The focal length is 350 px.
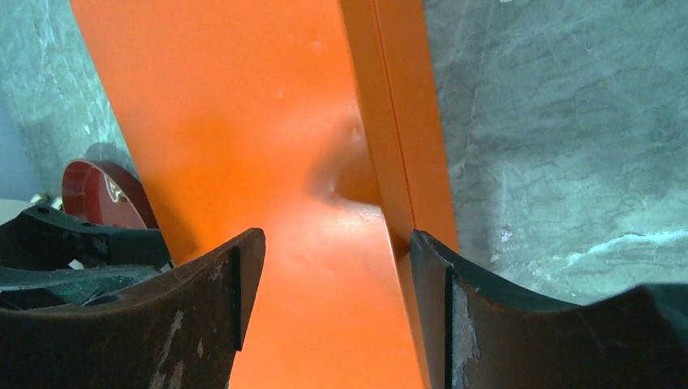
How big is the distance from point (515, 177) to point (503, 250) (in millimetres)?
42

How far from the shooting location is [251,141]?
17.2 centimetres

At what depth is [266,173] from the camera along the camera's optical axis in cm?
17.3

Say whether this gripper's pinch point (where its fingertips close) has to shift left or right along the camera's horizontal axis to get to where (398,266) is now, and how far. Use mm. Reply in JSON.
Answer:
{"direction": "right", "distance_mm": 26}

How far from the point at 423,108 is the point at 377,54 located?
43 mm

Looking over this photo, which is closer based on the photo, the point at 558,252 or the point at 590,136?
the point at 590,136

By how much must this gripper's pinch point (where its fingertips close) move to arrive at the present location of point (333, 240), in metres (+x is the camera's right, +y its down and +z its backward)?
(-0.002, 0.003, -0.013)

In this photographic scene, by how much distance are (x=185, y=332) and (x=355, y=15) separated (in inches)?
4.64

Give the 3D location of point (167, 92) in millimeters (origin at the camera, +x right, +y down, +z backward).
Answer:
(-104, -57, -198)

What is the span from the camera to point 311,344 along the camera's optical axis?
0.200 metres

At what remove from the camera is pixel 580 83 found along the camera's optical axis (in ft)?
0.495

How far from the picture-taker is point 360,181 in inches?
5.60

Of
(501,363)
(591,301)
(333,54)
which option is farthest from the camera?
(591,301)

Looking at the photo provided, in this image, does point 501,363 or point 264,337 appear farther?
point 264,337

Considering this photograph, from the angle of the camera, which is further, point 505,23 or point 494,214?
point 494,214

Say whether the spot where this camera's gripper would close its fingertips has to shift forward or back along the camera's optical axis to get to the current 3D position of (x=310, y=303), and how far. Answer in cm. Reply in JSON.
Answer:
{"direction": "forward", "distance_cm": 3.9}

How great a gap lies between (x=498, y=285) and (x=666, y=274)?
126 mm

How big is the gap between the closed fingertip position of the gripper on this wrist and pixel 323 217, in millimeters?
15

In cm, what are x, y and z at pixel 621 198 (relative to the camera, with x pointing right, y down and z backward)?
(12.1, 0.3, -15.5)

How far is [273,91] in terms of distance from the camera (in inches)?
5.99

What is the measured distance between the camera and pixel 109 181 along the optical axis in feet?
1.428

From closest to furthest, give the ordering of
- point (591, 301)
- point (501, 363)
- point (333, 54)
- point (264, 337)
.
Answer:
point (501, 363) → point (333, 54) → point (591, 301) → point (264, 337)

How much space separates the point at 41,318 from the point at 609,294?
0.690 ft

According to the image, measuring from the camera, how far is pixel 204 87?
0.178 m

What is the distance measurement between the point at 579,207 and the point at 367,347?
123 millimetres

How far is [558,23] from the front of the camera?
14.9 centimetres

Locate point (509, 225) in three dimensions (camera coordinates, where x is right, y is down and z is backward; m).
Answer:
(0.085, 0.018, -0.187)
